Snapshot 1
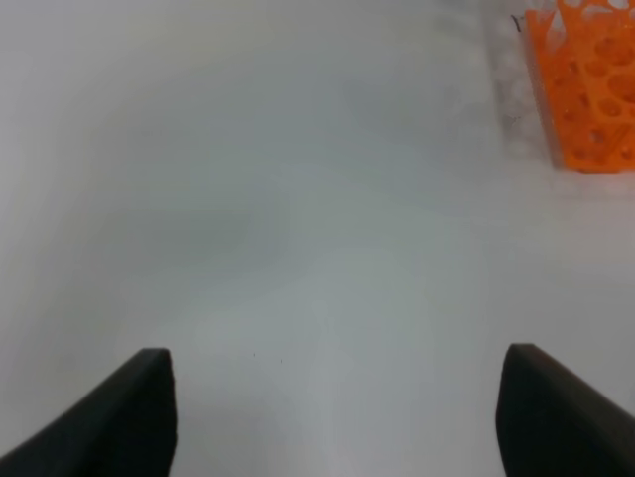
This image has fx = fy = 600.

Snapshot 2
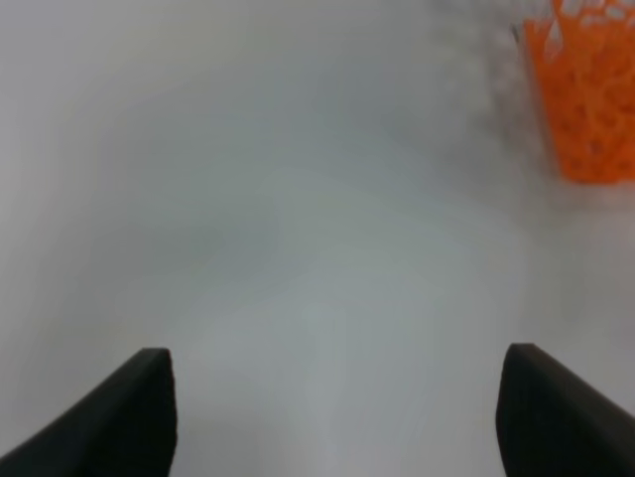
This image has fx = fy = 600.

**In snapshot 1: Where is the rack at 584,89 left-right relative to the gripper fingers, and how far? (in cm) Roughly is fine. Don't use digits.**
seventeen centimetres to the right

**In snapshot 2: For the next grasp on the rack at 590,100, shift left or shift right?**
right

